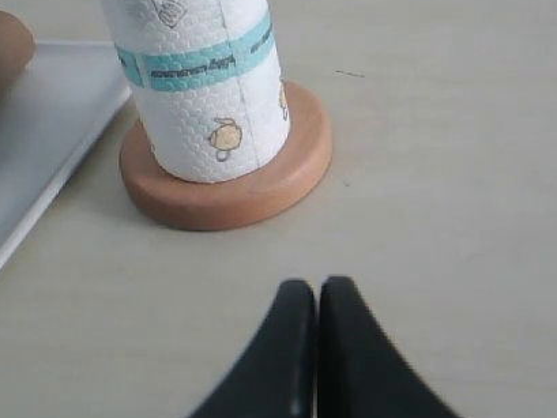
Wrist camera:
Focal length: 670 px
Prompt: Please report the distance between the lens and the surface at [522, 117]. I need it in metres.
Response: That's 0.409 metres.

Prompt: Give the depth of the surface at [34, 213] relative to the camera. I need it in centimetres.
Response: Estimated at 39.4 centimetres.

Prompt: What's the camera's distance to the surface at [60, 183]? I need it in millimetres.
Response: Its depth is about 415 millimetres.

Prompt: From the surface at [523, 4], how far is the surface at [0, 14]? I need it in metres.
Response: Around 0.401 metres.

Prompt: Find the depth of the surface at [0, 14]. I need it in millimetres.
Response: Approximately 508 millimetres.

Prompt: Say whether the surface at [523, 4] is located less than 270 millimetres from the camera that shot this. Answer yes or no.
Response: no

